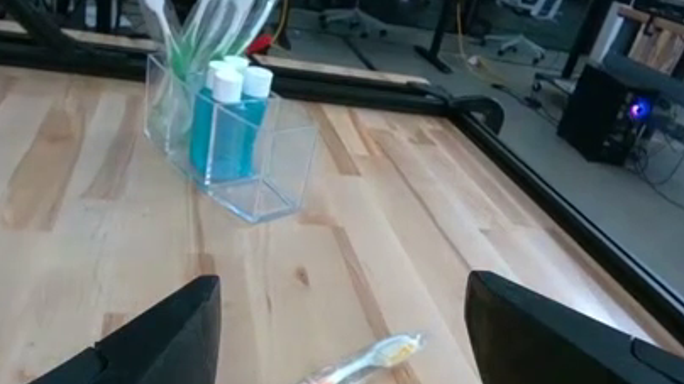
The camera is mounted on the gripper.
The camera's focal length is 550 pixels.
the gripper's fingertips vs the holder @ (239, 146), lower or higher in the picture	lower
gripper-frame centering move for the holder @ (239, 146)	left by 6 centimeters and down by 6 centimeters
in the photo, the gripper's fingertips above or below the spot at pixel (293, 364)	above
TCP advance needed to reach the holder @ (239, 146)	36 centimeters
